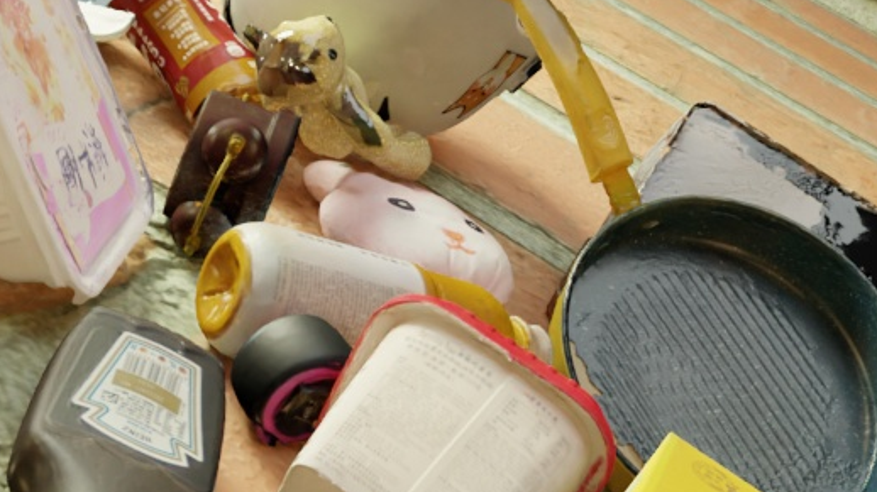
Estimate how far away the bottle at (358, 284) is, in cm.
77.8
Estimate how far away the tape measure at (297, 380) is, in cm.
70.4
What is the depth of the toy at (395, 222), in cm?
91.7
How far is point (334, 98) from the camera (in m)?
0.880
